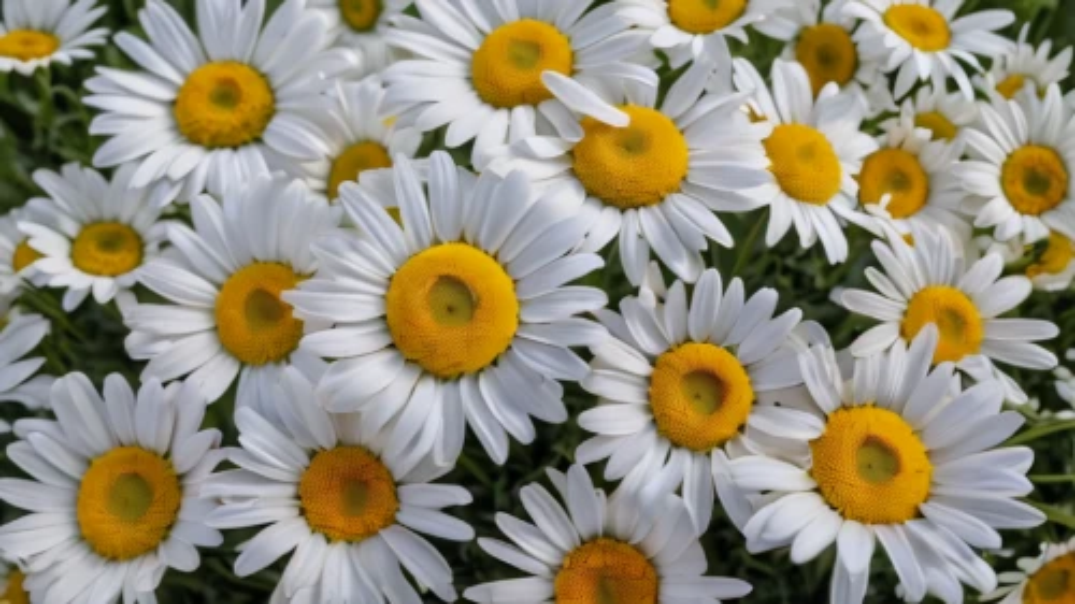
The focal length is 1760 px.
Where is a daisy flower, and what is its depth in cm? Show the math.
Location: (450, 308)
Opposite edges: (330, 407), (575, 209)
Apparent size = √((575 - 330)² + (407 - 209)²) = 315 px
Physical size ≈ 5.8 cm
Depth = focal length × physical size / apparent size = 1760 × 5.8 / 315 = 32.4 cm
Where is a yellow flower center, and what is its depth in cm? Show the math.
Location: (452, 310)
Opposite edges: (407, 261), (497, 355)
Apparent size = √((497 - 407)² + (355 - 261)²) = 130 px
Physical size ≈ 2.4 cm
Depth = focal length × physical size / apparent size = 1760 × 2.4 / 130 = 32.5 cm
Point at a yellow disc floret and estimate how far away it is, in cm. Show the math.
Location: (347, 495)
Opposite edges: (304, 473), (394, 516)
Apparent size = √((394 - 304)² + (516 - 473)²) = 100 px
Physical size ≈ 1.9 cm
Depth = focal length × physical size / apparent size = 1760 × 1.9 / 100 = 33.4 cm
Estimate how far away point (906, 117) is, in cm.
39.8
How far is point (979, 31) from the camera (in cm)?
40.3
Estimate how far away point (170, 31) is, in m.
0.391
